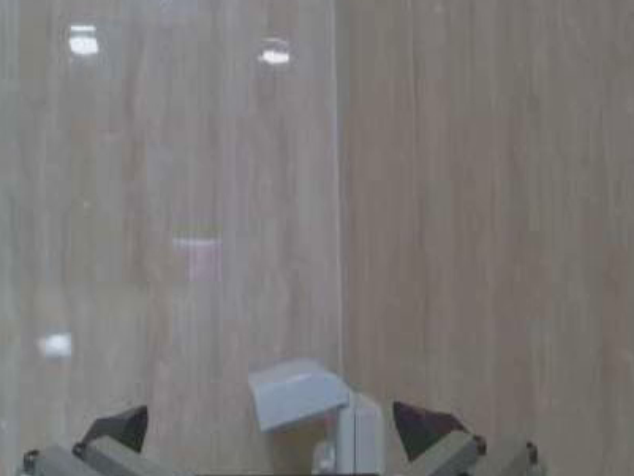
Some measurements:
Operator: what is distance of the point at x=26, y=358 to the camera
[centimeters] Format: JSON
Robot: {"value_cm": 61.9}
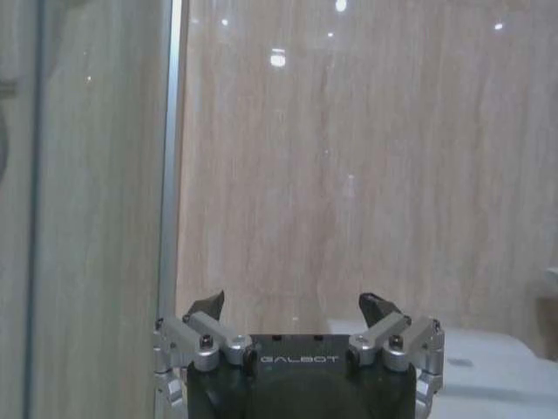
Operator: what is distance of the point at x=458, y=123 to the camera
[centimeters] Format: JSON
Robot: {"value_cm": 69.5}
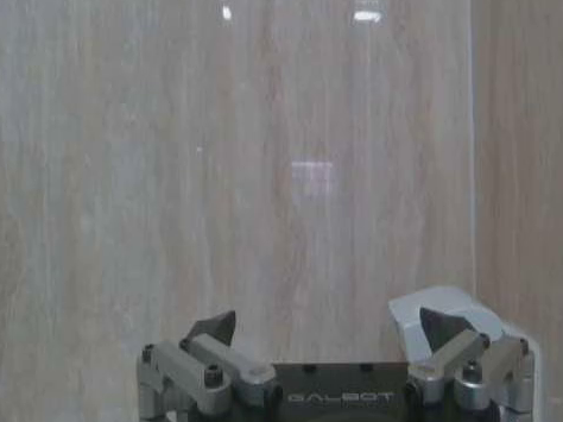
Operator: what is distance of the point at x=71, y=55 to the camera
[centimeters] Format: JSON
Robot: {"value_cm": 55.1}
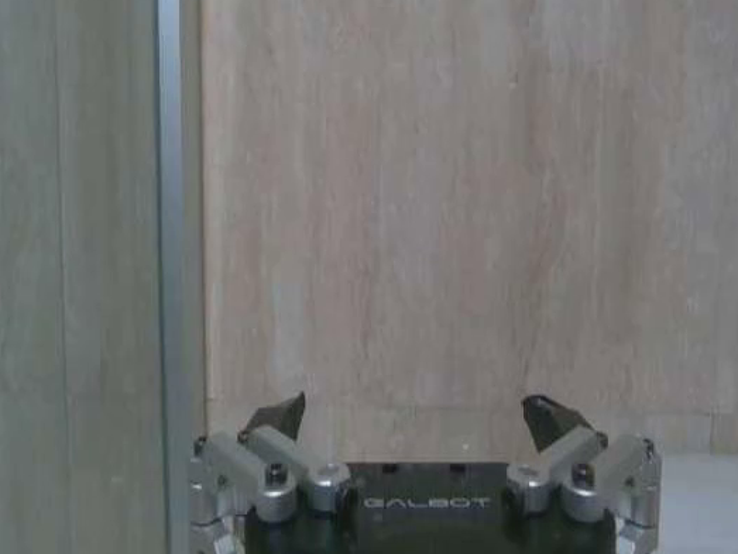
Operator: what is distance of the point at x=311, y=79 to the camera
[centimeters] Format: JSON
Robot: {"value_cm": 47.0}
